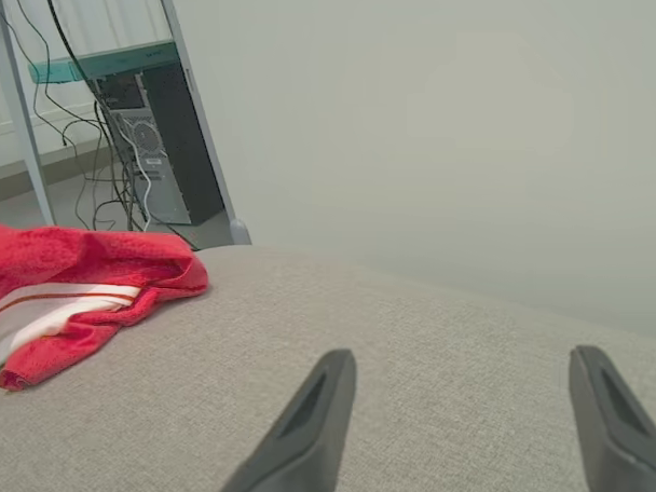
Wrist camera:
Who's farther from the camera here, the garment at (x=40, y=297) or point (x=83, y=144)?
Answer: The more distant is point (x=83, y=144).
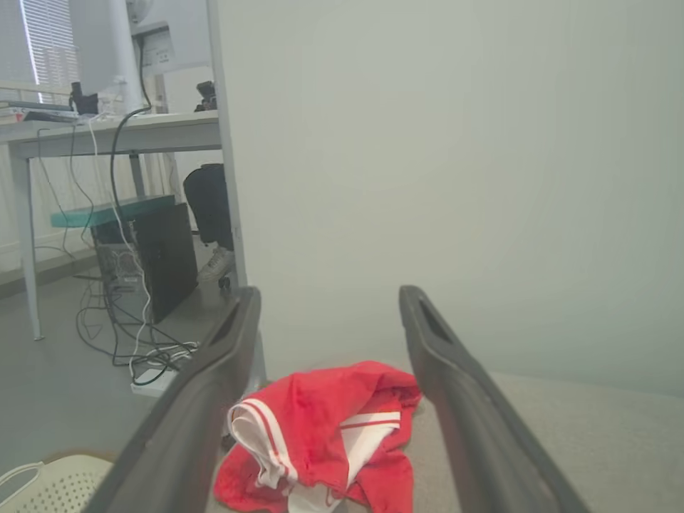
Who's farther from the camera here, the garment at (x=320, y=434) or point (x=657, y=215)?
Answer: The more distant is point (x=657, y=215).
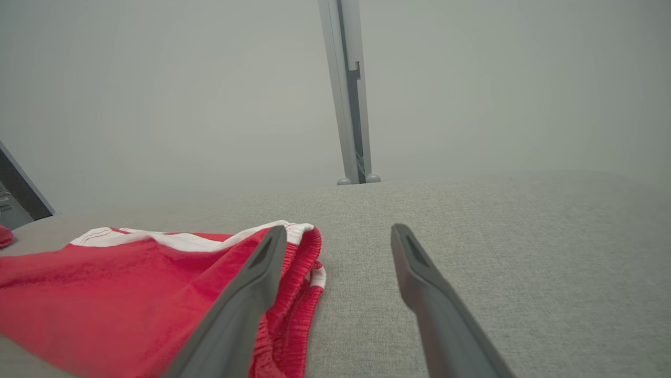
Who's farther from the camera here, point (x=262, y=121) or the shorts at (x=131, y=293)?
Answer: The more distant is point (x=262, y=121).
